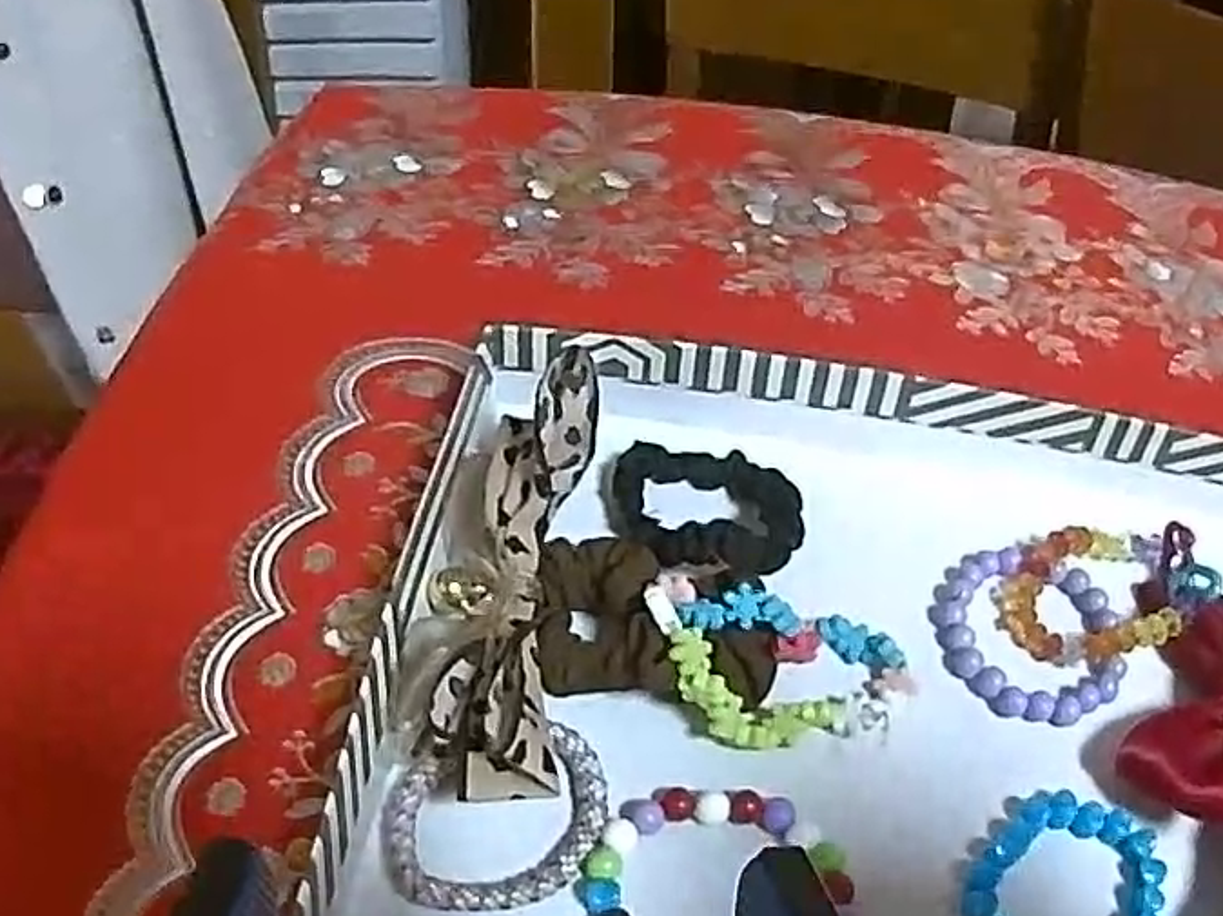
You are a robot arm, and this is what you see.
Input: need width of the black scrunchie at (732, 546)
(Unit: m) Tell me briefly.
Output: Roughly 0.063 m.
Input: Distance of the black scrunchie at (732, 546) relative to the striped tray at (913, 474)? (Unit: m) Answer in a sentence.
Output: That's roughly 0.096 m.
Input: whats closer to the camera the striped tray at (913, 474) or the black scrunchie at (732, 546)
Answer in a sentence.
Output: That's the black scrunchie.
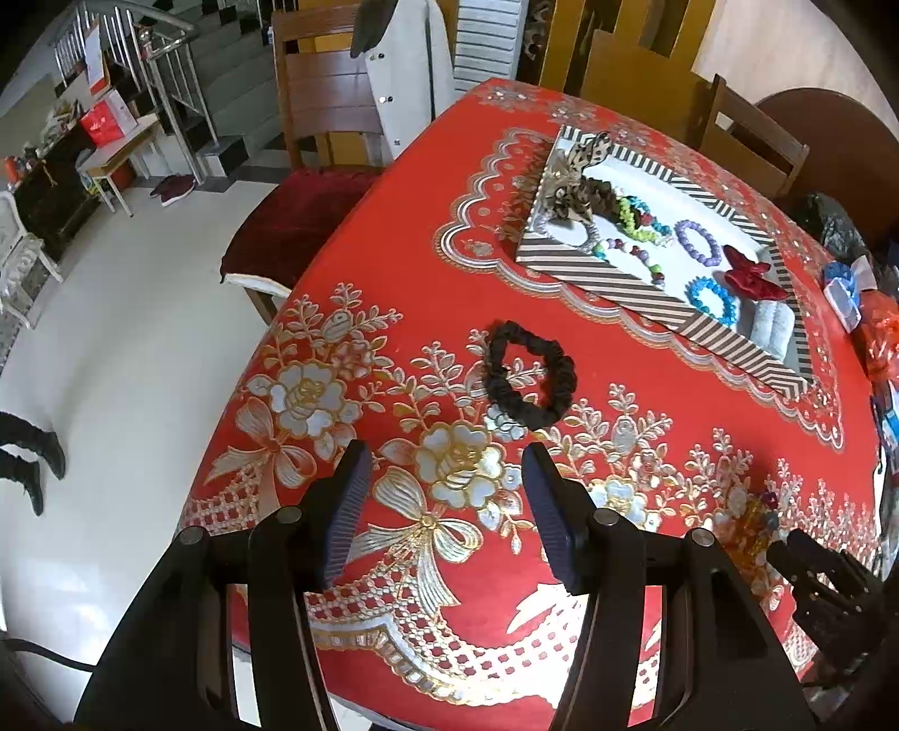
Input: Distance of the striped tray at (572, 265) relative to the black scrunchie at (535, 417)? (Unit: m) Answer in a sentence.
Output: That's roughly 0.117 m.
Input: whats closer to the camera the striped tray at (572, 265) or the black scrunchie at (535, 417)
Answer in a sentence.
Output: That's the black scrunchie.
